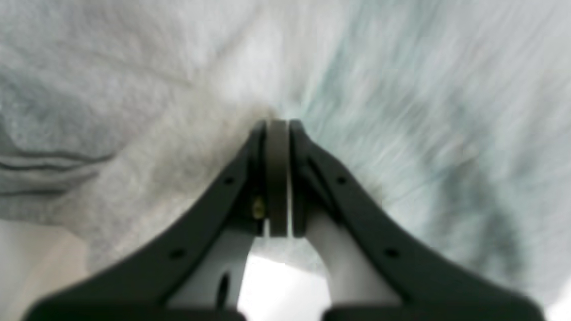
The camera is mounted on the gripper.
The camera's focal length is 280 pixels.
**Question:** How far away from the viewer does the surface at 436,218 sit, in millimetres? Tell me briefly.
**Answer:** About 163 millimeters from the camera.

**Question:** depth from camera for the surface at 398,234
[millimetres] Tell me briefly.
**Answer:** Close to 64 millimeters.

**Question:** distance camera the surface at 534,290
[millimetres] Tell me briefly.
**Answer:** About 157 millimeters from the camera.

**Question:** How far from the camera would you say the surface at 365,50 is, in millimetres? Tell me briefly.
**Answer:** Looks like 153 millimeters.

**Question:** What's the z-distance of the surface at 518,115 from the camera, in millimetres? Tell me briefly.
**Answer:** Approximately 153 millimeters.

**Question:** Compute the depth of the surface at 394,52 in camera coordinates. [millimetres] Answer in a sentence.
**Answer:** It's roughly 154 millimeters from the lens.

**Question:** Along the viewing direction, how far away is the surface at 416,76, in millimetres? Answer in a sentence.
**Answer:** It's roughly 155 millimeters from the lens.

